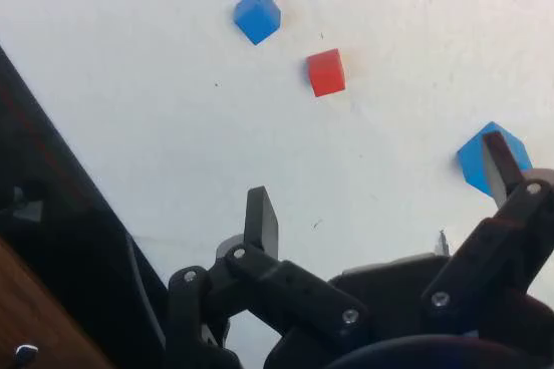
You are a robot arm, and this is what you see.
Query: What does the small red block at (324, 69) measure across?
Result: 3.1 cm
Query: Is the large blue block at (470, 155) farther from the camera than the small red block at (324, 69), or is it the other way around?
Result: the large blue block
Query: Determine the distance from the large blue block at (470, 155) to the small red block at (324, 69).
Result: 19.1 cm
